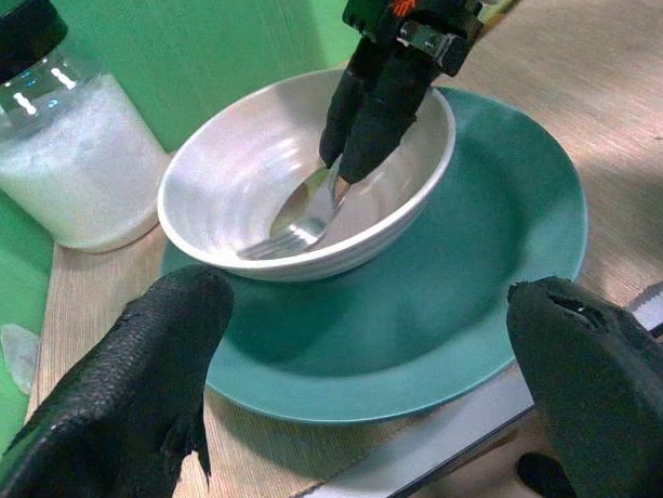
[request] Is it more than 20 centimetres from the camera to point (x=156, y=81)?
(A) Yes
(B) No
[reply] (A) Yes
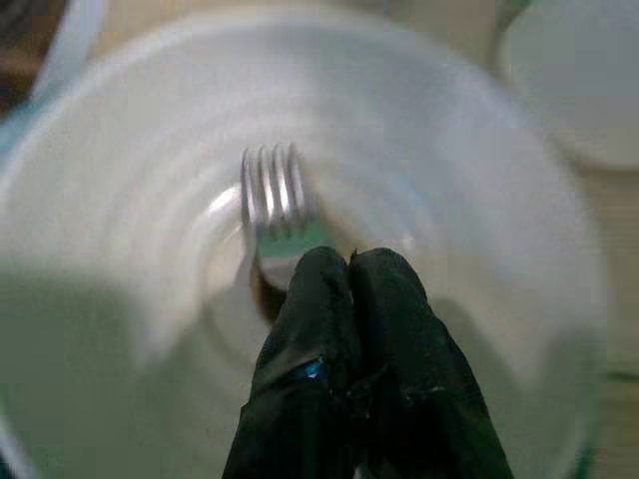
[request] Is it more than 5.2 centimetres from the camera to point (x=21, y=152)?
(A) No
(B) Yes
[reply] (B) Yes
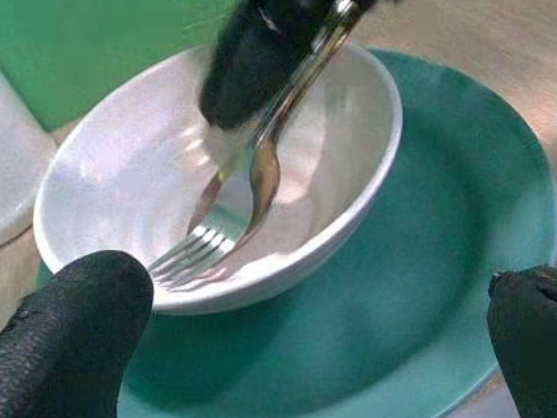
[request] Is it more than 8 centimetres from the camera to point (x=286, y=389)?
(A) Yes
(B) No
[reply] (A) Yes
